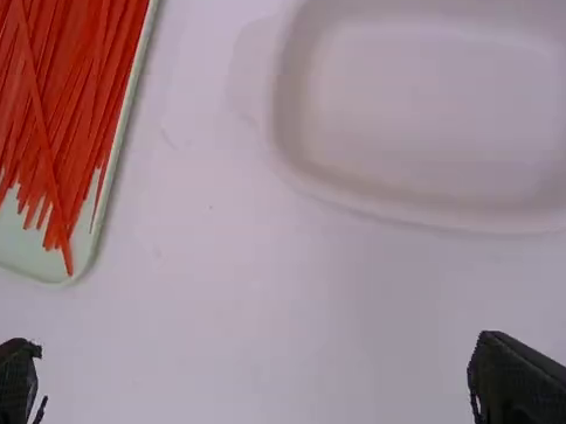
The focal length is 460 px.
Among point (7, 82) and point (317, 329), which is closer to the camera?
point (317, 329)

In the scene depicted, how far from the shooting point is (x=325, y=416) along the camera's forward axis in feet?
0.982

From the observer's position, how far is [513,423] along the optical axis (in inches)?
3.43

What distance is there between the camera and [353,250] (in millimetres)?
299

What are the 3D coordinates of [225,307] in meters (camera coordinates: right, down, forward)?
(-0.040, 0.065, 0.315)

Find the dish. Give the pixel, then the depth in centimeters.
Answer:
[450,102], 28.9 centimeters

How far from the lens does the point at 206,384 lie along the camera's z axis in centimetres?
31.6

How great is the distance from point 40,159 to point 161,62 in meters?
0.121

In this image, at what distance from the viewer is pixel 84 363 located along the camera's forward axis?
0.335 m

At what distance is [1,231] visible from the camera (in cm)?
35.2

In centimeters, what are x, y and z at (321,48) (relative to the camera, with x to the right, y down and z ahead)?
(2.5, -10.8, 30.2)

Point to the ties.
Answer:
(7, 60)

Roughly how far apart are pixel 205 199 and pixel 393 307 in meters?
0.144

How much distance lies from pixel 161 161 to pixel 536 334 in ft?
0.863

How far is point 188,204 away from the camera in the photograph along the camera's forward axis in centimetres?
32.3

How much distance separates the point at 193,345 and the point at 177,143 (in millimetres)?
143

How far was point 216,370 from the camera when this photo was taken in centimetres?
31.4

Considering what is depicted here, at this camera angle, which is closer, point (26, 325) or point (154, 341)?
point (154, 341)

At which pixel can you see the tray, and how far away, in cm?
(53, 256), 34.1 cm

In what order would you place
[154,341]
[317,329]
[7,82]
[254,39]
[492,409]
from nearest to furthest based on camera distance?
[492,409], [254,39], [317,329], [154,341], [7,82]
